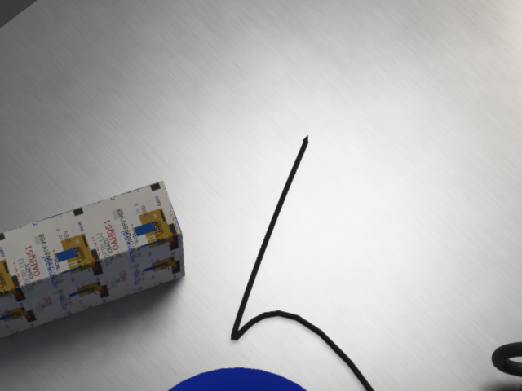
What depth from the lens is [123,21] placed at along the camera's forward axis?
3.249 feet

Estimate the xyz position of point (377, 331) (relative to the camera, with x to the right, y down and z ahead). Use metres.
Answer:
(0.084, 0.099, 0.908)

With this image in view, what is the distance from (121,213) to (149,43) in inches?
7.96

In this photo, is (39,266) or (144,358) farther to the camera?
(144,358)

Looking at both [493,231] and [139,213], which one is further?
[493,231]

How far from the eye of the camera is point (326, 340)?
900 millimetres

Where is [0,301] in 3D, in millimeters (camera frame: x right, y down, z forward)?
(-171, 70, 823)

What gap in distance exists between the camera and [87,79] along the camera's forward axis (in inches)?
38.24

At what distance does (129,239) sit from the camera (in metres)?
0.82

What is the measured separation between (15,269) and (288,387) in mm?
209

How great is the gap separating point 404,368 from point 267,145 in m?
0.20

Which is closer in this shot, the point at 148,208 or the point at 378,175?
the point at 148,208

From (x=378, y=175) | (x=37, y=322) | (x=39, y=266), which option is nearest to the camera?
(x=39, y=266)

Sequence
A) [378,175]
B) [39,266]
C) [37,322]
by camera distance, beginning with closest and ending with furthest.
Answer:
[39,266] < [37,322] < [378,175]

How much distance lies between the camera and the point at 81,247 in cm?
82.1

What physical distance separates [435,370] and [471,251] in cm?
9.6

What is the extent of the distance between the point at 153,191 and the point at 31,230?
8.5 centimetres

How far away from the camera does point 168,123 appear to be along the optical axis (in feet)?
3.15

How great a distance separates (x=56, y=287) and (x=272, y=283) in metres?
0.17

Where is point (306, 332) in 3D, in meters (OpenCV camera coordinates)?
(0.033, 0.100, 0.906)

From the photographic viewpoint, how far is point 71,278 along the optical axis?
2.724 feet

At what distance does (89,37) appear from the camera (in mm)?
984

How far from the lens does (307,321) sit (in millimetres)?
905
